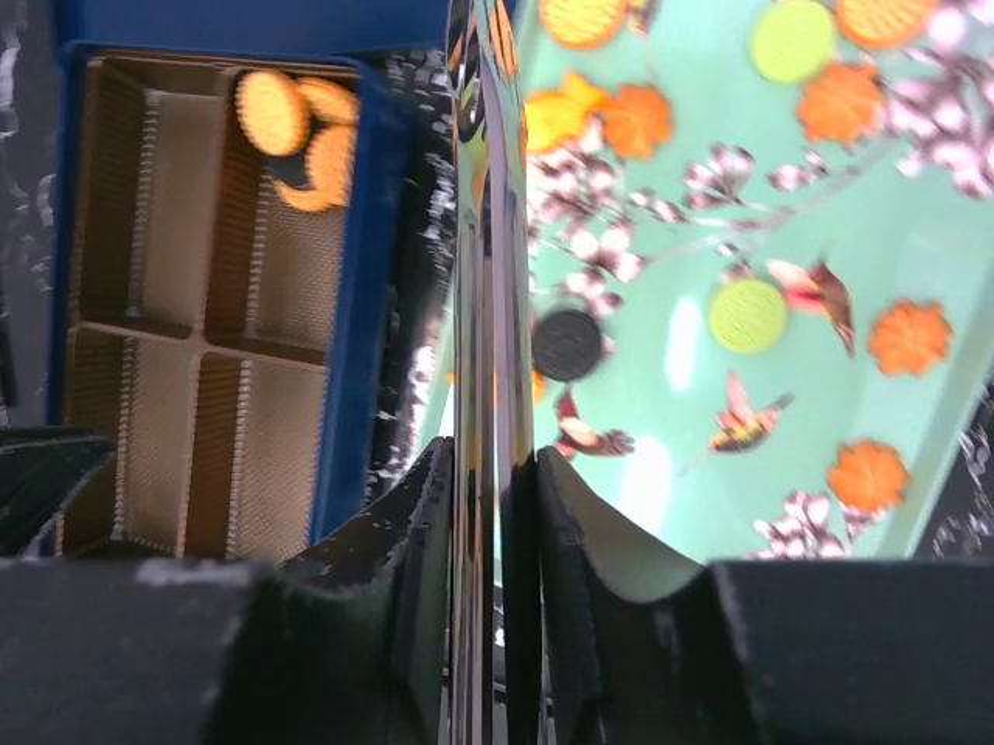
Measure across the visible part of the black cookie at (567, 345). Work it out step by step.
Actual size ≈ 4.4 cm
Endpoints: (567, 311), (567, 381)
Size in pixels = 381 - 311 = 70 px
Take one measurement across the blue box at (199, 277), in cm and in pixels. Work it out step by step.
Actual size ≈ 22.2 cm
Endpoints: (55, 275), (387, 281)
Size in pixels = sqrt((387 - 55)^2 + (281 - 275)^2) = 332 px
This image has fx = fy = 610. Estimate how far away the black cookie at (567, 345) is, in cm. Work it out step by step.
Depth = focal length * actual size / size in pixels = 610 * 4.4 / 70 = 38.3 cm
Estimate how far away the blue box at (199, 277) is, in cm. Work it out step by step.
Depth = focal length * actual size / size in pixels = 610 * 22.2 / 332 = 40.8 cm
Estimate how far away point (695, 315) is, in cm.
37.2
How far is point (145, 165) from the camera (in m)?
0.437
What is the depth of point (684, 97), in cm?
35.8
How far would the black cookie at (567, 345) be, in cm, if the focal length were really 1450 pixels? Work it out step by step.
Depth = focal length * actual size / size in pixels = 1450 * 4.4 / 70 = 91.1 cm
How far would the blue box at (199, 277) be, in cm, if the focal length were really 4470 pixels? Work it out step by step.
Depth = focal length * actual size / size in pixels = 4470 * 22.2 / 332 = 298.9 cm
